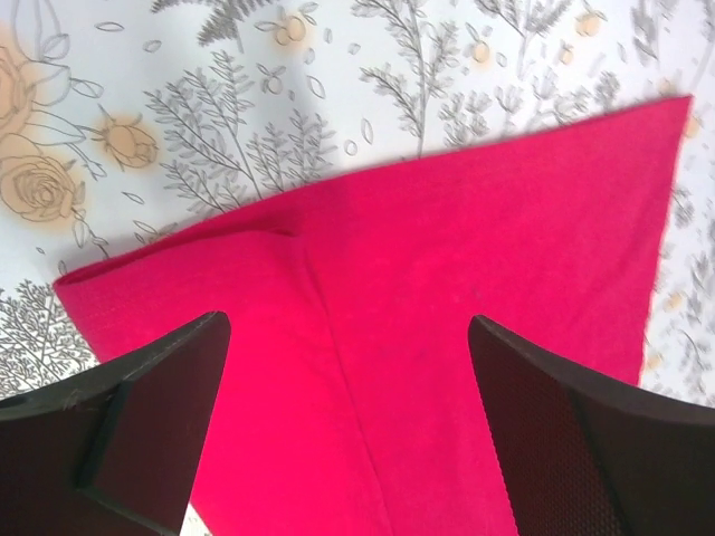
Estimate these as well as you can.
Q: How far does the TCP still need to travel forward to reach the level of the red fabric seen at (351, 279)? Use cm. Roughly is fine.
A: 7 cm
